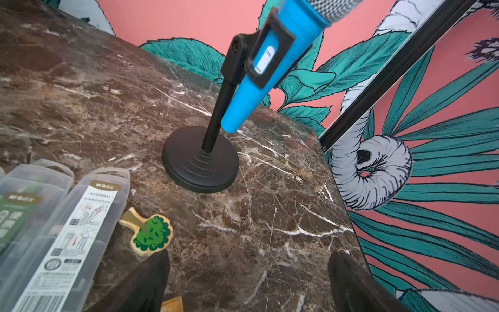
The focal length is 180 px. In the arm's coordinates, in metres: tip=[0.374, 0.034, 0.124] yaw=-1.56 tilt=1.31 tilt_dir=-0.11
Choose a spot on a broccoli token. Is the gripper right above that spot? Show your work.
Broccoli token: at (152, 234)
Going straight down, the gripper lands at: (200, 301)
Error right in the image ≈ -0.060 m
Error up in the image ≈ 0.045 m
Image right, in the arm's axes = (cos(yaw), sin(yaw)) = (cos(-1.56), sin(-1.56)) = (0.011, -1.000)
Image up, in the arm's axes = (-sin(yaw), cos(yaw)) = (1.000, 0.011)
Move = error right × image right + error up × image up = -0.060 × (0.011, -1.000) + 0.045 × (1.000, 0.011) = (0.044, 0.060) m
Target = tip + move = (0.374, 0.034) + (0.044, 0.060) = (0.418, 0.094) m
Length of the move = √(0.044² + 0.060²) = 0.074 m
Lined up (within 0.02 m)? 0.074 ≥ 0.02, so no
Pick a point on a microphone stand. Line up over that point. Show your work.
Microphone stand: at (199, 167)
Going straight down, the gripper lands at: (200, 301)
Error right in the image ≈ -0.034 m
Error up in the image ≈ 0.128 m
Image right, in the arm's axes = (cos(yaw), sin(yaw)) = (cos(-1.56), sin(-1.56)) = (0.011, -1.000)
Image up, in the arm's axes = (-sin(yaw), cos(yaw)) = (1.000, 0.011)
Move = error right × image right + error up × image up = -0.034 × (0.011, -1.000) + 0.128 × (1.000, 0.011) = (0.128, 0.035) m
Target = tip + move = (0.374, 0.034) + (0.128, 0.035) = (0.502, 0.069) m
Length of the move = √(0.128² + 0.035²) = 0.133 m
Lined up before moving (within 0.02 m)? 0.133 ≥ 0.02, so no
